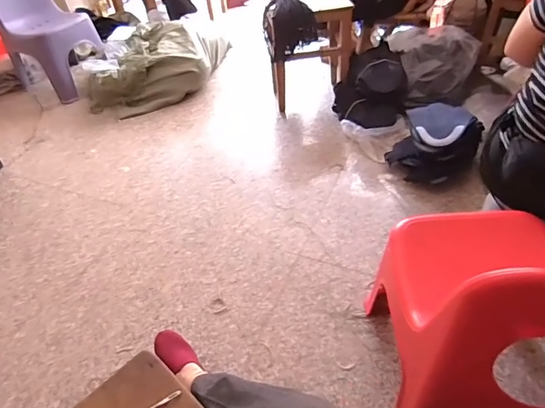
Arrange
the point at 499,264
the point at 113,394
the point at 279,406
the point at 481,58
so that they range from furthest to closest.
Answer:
the point at 481,58 → the point at 499,264 → the point at 279,406 → the point at 113,394

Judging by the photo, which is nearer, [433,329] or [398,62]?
[433,329]

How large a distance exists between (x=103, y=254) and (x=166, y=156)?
0.50m

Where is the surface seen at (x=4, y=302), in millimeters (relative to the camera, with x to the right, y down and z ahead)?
(-761, 280, 1162)

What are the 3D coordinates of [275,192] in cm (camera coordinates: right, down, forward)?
(0.9, -4.1, 141.0)

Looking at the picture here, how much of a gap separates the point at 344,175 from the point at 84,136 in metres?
1.09

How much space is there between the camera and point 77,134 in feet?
5.68

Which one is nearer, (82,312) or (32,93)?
(82,312)

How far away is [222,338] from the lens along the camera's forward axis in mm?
1037

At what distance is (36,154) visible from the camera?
1.67m

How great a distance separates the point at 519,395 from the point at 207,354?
2.303ft

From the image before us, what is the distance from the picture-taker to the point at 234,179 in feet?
4.82

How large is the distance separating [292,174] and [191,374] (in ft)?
2.63

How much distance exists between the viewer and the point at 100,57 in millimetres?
1977

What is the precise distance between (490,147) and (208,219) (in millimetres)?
843

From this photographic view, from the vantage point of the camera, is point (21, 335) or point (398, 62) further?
point (398, 62)

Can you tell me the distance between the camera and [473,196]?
1293mm

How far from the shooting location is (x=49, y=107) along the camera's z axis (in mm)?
1968

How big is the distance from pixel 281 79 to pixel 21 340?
1258 mm

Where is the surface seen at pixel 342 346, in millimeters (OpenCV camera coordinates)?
(170, 347, 997)

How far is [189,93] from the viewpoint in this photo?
6.268 feet

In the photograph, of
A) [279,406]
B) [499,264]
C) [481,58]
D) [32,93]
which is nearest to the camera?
[279,406]

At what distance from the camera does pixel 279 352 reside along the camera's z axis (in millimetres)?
1010
